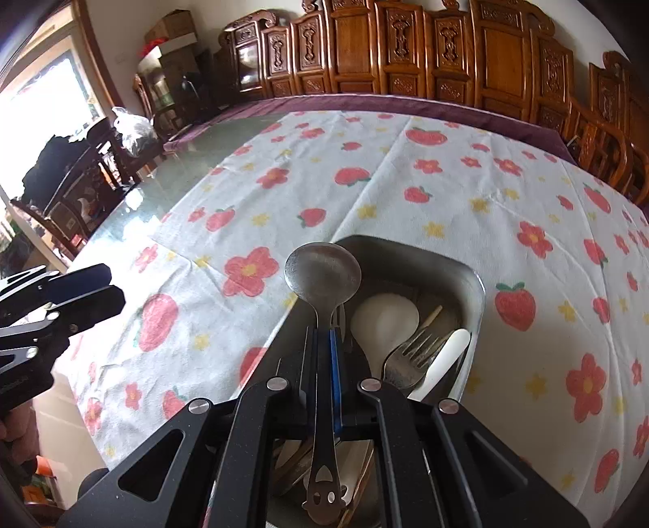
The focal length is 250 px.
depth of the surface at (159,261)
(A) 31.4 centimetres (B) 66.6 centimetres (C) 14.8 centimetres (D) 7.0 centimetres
A
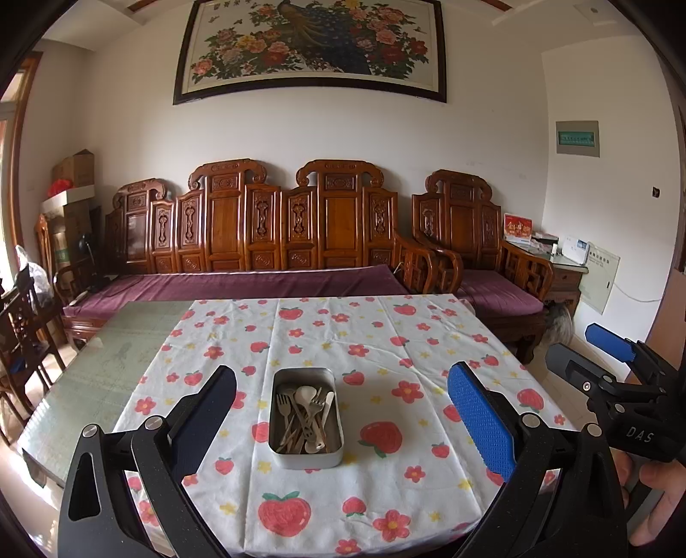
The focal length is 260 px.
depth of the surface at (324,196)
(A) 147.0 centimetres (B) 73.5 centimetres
A
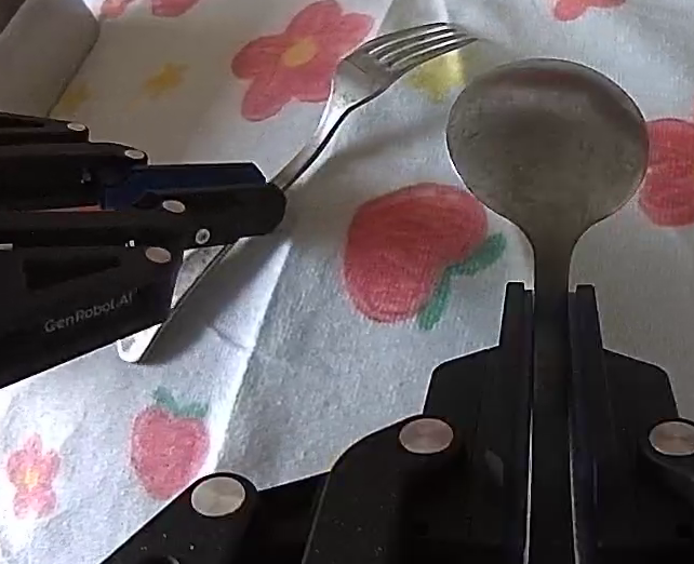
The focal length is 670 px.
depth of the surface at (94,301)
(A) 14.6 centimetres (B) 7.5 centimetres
A
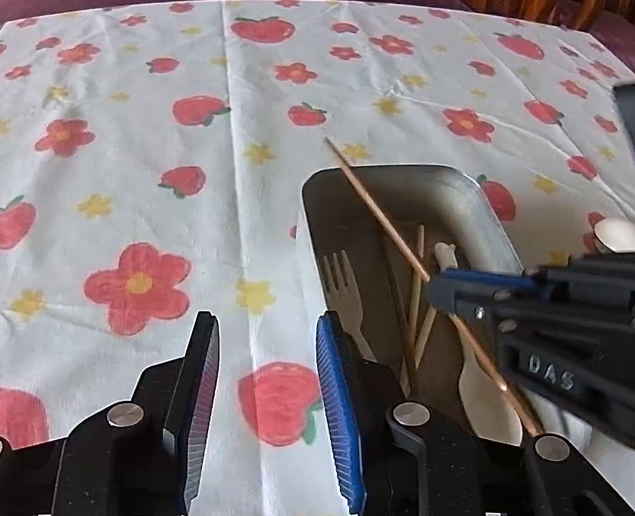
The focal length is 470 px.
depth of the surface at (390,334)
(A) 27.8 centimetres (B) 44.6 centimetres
A
